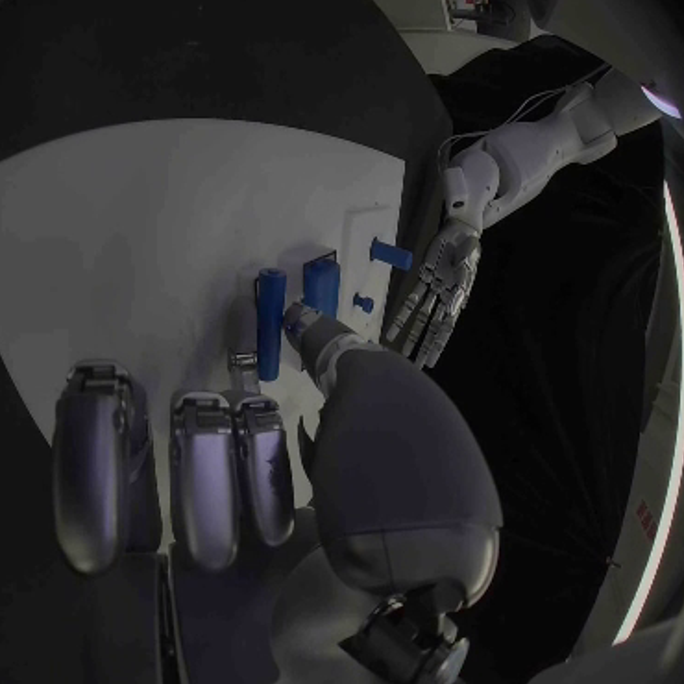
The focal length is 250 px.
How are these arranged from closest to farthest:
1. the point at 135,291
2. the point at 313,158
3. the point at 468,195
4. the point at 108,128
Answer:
the point at 108,128
the point at 135,291
the point at 313,158
the point at 468,195

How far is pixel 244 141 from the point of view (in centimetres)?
10.7

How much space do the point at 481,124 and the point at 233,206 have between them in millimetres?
1299

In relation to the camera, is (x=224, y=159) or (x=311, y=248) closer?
(x=224, y=159)

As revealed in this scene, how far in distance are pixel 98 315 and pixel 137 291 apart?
0.061 ft

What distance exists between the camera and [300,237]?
0.17 metres

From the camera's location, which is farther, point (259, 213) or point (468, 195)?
point (468, 195)

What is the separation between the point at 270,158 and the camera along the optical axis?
0.408 ft

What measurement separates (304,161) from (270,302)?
0.08m

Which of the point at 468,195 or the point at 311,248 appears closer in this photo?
the point at 311,248

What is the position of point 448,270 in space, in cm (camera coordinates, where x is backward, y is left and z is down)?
(-39.0, -17.5, -9.3)

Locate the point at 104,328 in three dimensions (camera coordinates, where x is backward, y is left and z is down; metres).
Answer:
(-0.069, 0.093, -0.006)

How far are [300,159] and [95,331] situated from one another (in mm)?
139

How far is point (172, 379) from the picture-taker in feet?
0.34

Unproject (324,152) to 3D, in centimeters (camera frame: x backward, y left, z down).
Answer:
(-16.4, 0.9, -11.1)

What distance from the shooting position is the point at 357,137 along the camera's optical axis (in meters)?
0.20

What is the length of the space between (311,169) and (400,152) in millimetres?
193

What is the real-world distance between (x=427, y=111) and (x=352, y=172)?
11.34 inches

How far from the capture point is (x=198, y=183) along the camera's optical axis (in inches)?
3.64

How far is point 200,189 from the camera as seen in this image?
0.308ft

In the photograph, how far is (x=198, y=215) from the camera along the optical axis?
0.317ft

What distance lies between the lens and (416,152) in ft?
1.15

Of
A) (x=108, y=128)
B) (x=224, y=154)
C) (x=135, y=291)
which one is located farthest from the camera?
(x=224, y=154)
